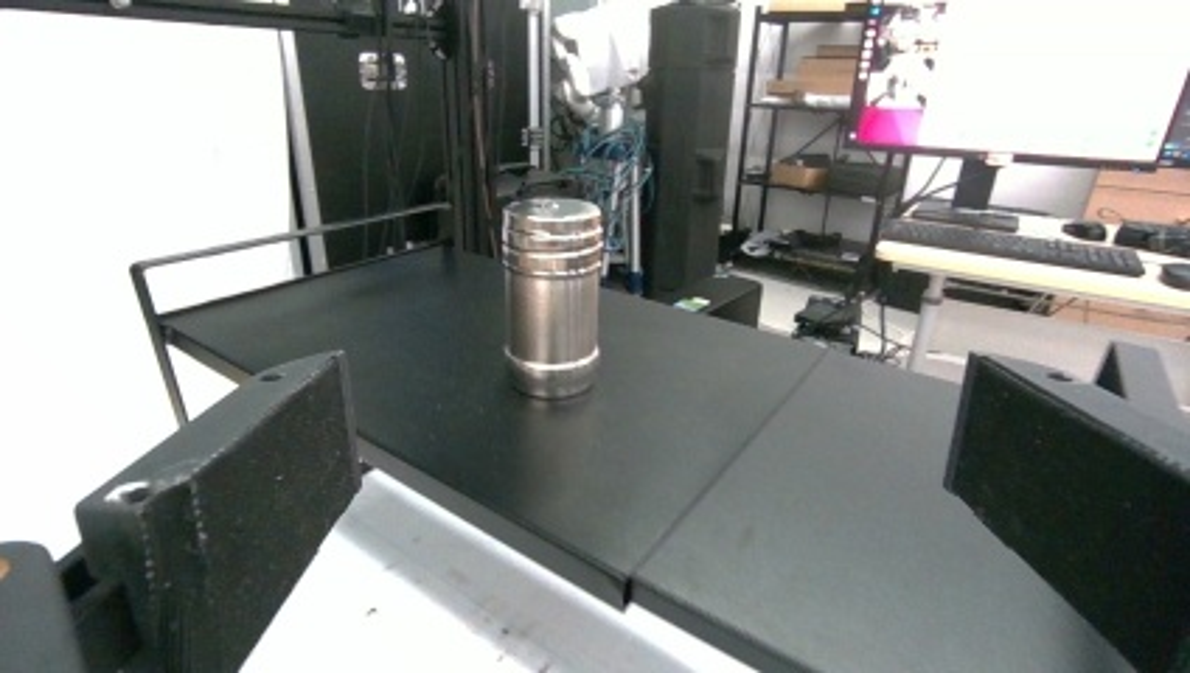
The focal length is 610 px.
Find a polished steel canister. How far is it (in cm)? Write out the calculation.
Location: (551, 236)
Edge pixels: (506, 298), (596, 298)
Apparent size = 596 - 506 = 90 px
Real size ≈ 3.7 cm
Distance from the camera = focal length · real size / apparent size = 610 · 3.7 / 90 = 25.1 cm
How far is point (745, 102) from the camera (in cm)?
289.8
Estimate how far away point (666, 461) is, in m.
0.224
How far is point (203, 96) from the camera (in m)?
1.527
